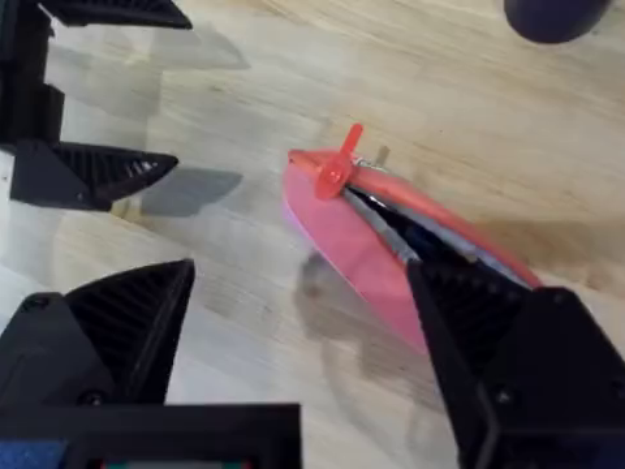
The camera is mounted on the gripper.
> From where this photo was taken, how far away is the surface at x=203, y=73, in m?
0.443 metres
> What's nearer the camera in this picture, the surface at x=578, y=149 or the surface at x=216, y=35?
the surface at x=578, y=149
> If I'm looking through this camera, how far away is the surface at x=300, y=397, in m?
0.411 metres
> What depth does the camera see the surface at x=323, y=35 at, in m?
0.425 metres
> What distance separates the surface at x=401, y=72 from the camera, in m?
0.411 metres
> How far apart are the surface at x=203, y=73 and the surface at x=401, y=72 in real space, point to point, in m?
0.182 metres
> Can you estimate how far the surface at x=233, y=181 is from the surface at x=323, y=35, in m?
0.154 metres
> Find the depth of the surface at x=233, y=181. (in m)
0.432 metres
